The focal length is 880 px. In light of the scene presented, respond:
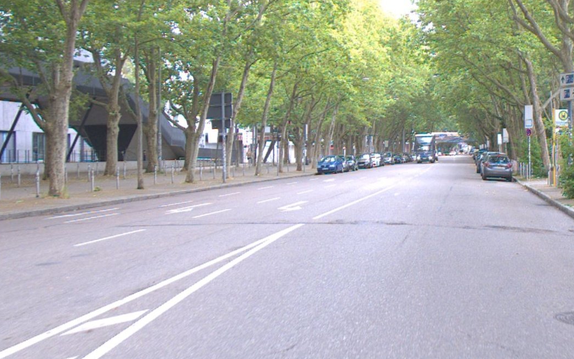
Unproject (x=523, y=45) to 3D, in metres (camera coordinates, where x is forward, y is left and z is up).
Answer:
(45.25, -12.39, 6.72)

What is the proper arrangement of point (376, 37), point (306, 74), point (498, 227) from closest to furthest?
1. point (498, 227)
2. point (306, 74)
3. point (376, 37)

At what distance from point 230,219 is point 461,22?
1266 inches

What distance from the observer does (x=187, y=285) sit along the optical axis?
9.99 metres

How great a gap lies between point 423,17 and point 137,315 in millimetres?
43991

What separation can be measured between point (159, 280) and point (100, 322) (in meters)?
2.39

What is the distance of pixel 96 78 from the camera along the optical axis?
62193 mm

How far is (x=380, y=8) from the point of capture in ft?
256

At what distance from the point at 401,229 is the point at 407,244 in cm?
244

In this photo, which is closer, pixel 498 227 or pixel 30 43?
pixel 498 227

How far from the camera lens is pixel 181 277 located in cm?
1077

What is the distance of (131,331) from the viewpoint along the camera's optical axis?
7522mm

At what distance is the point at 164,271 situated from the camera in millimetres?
11223

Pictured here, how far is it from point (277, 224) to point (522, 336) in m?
11.0

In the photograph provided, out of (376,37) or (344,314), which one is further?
(376,37)

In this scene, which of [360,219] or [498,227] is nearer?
[498,227]

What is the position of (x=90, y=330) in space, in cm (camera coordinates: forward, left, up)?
(762, 162, -119)

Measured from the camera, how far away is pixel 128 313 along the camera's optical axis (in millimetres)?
8389

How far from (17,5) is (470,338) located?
127 feet

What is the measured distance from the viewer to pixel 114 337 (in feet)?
23.9

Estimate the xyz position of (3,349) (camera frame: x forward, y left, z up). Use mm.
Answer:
(7000, 2121, -1216)

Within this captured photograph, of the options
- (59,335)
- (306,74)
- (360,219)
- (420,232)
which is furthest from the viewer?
(306,74)

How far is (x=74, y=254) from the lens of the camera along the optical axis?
13.7 m
